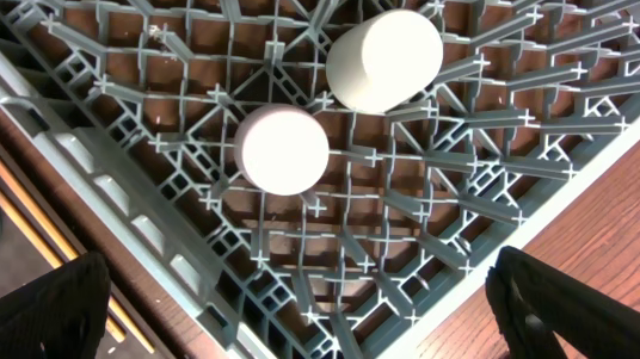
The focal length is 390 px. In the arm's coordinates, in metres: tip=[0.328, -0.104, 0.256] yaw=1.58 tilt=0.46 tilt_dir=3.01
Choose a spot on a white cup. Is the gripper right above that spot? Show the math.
White cup: at (385, 56)
Going straight down, the gripper lands at: (273, 189)
Gap right in the image ≈ 0.071 m
Gap up in the image ≈ 0.097 m
Image right, in the arm's axes = (cos(yaw), sin(yaw)) = (cos(1.58), sin(1.58)) = (-0.009, 1.000)
Image up, in the arm's axes = (-sin(yaw), cos(yaw)) = (-1.000, -0.009)
Move = gap right × image right + gap up × image up = 0.071 × (-0.009, 1.000) + 0.097 × (-1.000, -0.009) = (-0.098, 0.070) m
Target = tip + move = (0.328, -0.104) + (-0.098, 0.070) = (0.230, -0.034) m
Length of the move = √((-0.098)² + 0.070²) = 0.120 m
Lined up (within 0.02 m)? 0.120 ≥ 0.02, so no
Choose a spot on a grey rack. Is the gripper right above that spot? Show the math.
Grey rack: at (589, 5)
Going straight down, the gripper lands at: (273, 189)
Gap right in the image ≈ 0.299 m
Gap up in the image ≈ 0.175 m
Image right, in the arm's axes = (cos(yaw), sin(yaw)) = (cos(1.58), sin(1.58)) = (-0.009, 1.000)
Image up, in the arm's axes = (-sin(yaw), cos(yaw)) = (-1.000, -0.009)
Move = gap right × image right + gap up × image up = 0.299 × (-0.009, 1.000) + 0.175 × (-1.000, -0.009) = (-0.178, 0.297) m
Target = tip + move = (0.328, -0.104) + (-0.178, 0.297) = (0.150, 0.193) m
Length of the move = √((-0.178)² + 0.297²) = 0.346 m
Lined up (within 0.02 m)? 0.346 ≥ 0.02, so no
